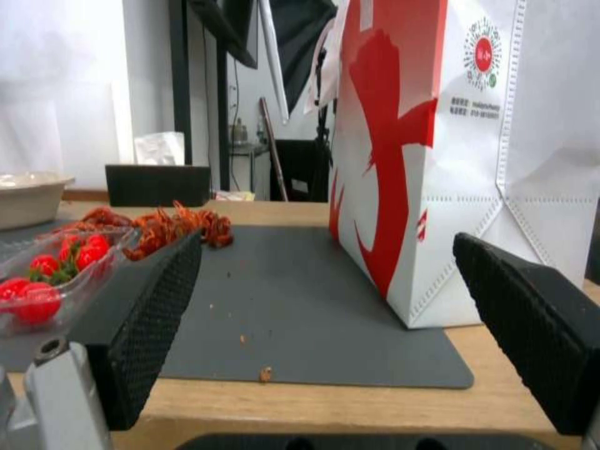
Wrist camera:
the point at column 345, row 380 depth from viewpoint (inches) = 9
nearest pick (the point at column 27, row 291, the point at column 218, row 95) = point at column 27, row 291
lens-to-point at column 110, row 267 distance (inches) = 14
the point at column 529, row 333 distance to camera (inches) = 3
